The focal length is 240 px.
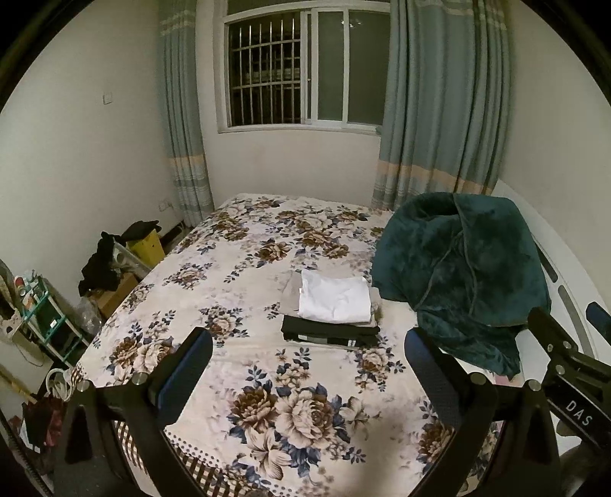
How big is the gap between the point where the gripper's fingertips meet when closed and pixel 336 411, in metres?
0.644

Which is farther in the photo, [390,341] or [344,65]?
[344,65]

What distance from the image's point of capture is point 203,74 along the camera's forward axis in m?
1.441

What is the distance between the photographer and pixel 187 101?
1493 mm

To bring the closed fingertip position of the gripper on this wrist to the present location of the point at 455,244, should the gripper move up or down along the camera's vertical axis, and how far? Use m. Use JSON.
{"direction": "up", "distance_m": 0.094}

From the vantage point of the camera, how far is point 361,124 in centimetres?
157.0

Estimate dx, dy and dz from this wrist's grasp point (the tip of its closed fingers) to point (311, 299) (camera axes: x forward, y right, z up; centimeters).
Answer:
(58.9, 1.8, -9.4)

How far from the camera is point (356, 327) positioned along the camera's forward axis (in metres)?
0.711

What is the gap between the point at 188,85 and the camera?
4.627ft

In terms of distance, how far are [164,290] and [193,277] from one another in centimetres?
16.1

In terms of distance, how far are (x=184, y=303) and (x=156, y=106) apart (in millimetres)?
1910

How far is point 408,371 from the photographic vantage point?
69.1 cm

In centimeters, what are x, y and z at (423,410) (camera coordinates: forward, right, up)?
(57.4, 38.5, -49.9)

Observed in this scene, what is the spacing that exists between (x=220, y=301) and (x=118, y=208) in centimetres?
148.8

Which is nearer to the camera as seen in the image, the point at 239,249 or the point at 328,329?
the point at 328,329

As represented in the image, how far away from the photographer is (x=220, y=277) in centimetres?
103.7

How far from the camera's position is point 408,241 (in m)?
1.029

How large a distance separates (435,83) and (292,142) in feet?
3.961

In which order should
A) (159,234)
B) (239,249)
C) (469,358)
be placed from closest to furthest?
(469,358) < (239,249) < (159,234)

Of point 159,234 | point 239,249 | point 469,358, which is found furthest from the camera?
point 159,234

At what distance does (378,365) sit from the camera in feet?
2.356

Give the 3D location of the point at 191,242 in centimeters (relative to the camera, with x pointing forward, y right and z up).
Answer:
(127.8, -67.9, 8.9)

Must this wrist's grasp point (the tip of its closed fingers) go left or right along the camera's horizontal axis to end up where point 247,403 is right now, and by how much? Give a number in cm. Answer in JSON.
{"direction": "left", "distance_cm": 17.9}

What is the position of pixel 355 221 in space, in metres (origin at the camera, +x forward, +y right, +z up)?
(1.429, 0.308, 0.225)

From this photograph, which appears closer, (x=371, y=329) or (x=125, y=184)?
(x=371, y=329)

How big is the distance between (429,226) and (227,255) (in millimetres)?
1031

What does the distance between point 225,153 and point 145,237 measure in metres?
1.032
